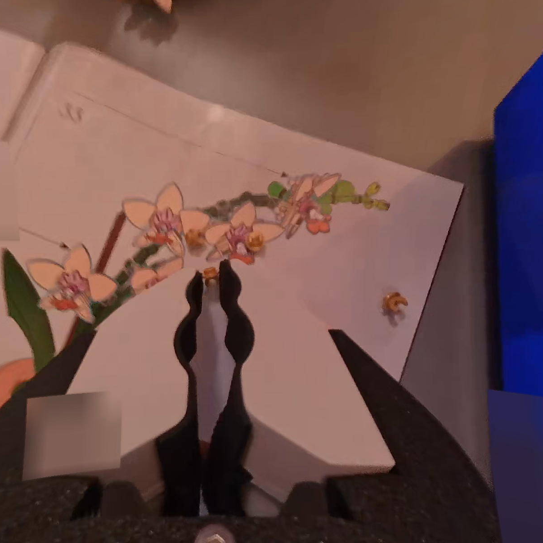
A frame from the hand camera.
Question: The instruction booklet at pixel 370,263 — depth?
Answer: 15.5 centimetres

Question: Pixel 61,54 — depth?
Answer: 16.3 centimetres

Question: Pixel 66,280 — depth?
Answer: 14.3 centimetres

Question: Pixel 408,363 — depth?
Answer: 14.7 centimetres

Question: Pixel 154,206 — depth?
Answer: 15.4 centimetres

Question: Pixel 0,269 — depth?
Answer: 14.2 centimetres

